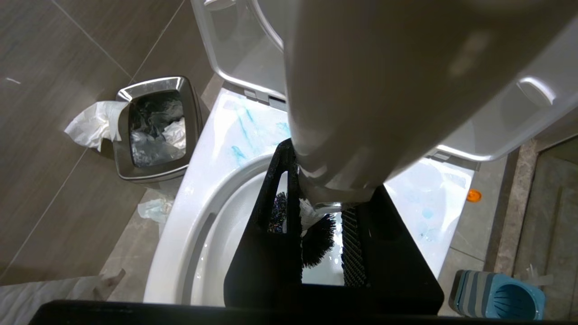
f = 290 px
- what is distance of point (471, 235) to the camera
Report lengths in cm. Digits only.
= 79
- What's the camera's distance to point (551, 287)? Report lengths in cm. Digits only.
= 71
- Say the depth of point (41, 248). Report lengths in cm. Digits only.
= 63
- Does the gap between the lens and point (482, 153) exceed 20 centimetres? Write 1 for yes and 0 for no.
= 1
- Q: distance between point (41, 248) and point (471, 235)? Report lengths in cm. Digits only.
= 105
- how about point (541, 211), is it farther than 200 centimetres from the camera
Write 1 for yes and 0 for no.
= 0
- Would you say point (20, 203) sits under 100 centimetres away from the camera? Write 1 for yes and 0 for no.
= 1
